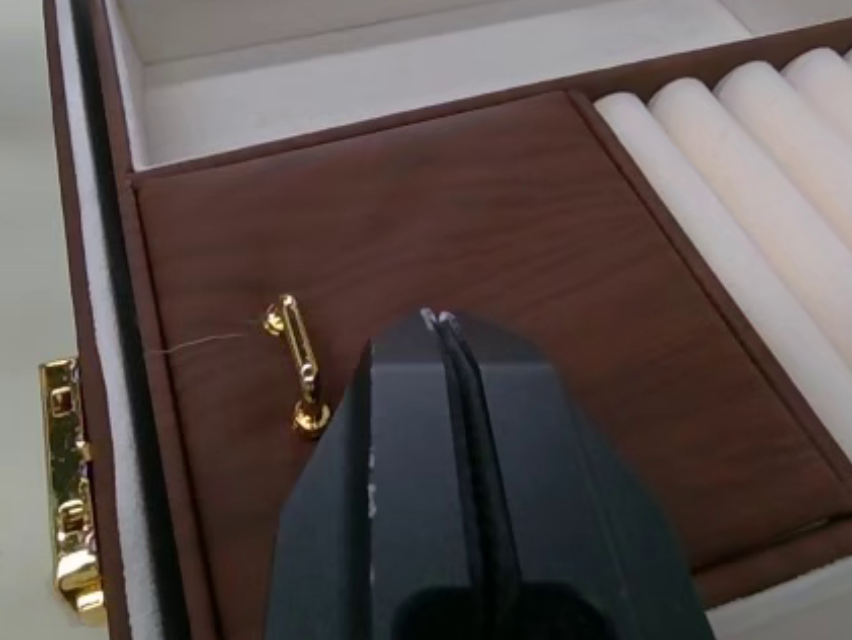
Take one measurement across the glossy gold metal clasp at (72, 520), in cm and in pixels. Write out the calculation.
True size ≈ 3.5 cm
Endpoints: (58, 362), (82, 620)
Size in pixels = √((82 − 58)² + (620 − 362)²) = 259 px
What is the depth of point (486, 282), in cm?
11.6
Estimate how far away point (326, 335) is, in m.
0.110
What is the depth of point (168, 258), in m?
0.116
